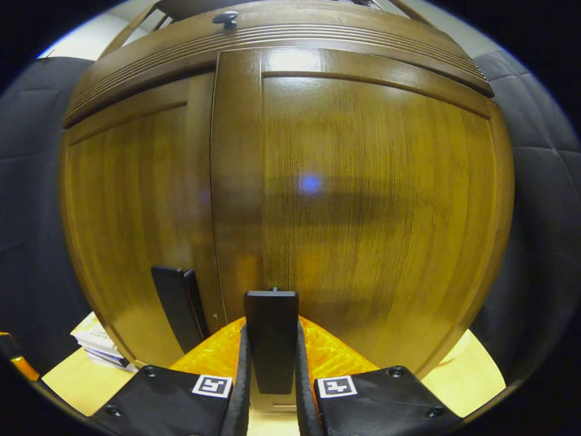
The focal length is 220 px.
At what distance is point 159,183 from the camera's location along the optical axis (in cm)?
16.3

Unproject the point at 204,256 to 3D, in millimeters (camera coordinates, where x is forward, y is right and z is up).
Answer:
(172, -74, -37)

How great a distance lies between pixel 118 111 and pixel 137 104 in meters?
0.032

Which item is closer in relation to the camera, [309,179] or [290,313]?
[290,313]

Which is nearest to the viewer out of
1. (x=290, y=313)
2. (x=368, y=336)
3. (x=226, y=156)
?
(x=290, y=313)

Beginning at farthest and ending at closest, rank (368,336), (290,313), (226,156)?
(368,336), (226,156), (290,313)

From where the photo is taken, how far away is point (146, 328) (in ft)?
0.653

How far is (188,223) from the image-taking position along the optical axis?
16.8 centimetres

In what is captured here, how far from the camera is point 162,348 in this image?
205 mm

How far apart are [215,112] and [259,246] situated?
0.382 ft

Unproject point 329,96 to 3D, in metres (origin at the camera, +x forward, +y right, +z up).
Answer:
(0.126, 0.028, 0.096)

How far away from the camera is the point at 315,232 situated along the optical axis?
15.0cm

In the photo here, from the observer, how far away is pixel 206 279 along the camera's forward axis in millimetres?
177

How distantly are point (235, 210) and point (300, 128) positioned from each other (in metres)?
0.078

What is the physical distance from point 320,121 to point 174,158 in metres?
0.121

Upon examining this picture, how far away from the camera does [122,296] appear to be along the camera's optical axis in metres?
0.199

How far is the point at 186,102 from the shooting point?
0.145 metres

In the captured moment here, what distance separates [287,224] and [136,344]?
0.338m

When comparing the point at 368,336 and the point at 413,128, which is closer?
the point at 413,128

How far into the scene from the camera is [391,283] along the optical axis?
0.156 m

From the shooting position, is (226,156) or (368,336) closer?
(226,156)

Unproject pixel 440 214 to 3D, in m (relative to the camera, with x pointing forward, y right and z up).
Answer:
(0.142, 0.121, 0.005)

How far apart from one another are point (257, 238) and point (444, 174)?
0.155 m
